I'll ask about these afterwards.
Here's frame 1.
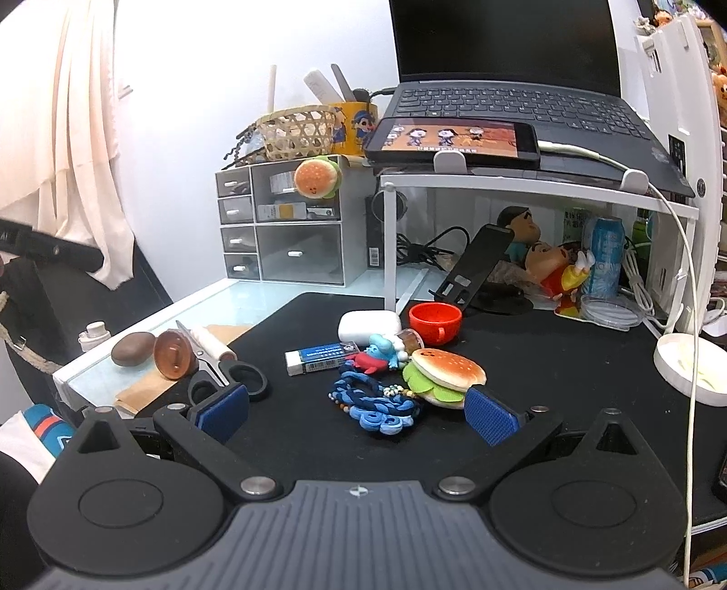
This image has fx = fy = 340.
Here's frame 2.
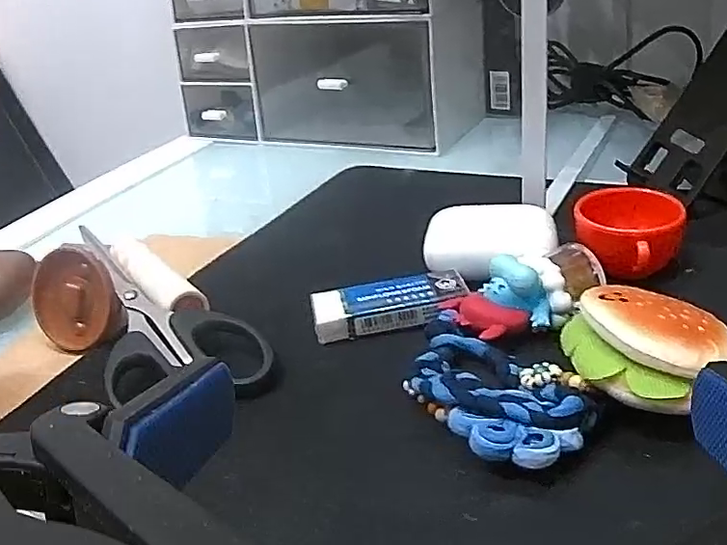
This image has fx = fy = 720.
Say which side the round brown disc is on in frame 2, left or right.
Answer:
left
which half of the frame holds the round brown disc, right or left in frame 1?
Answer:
left
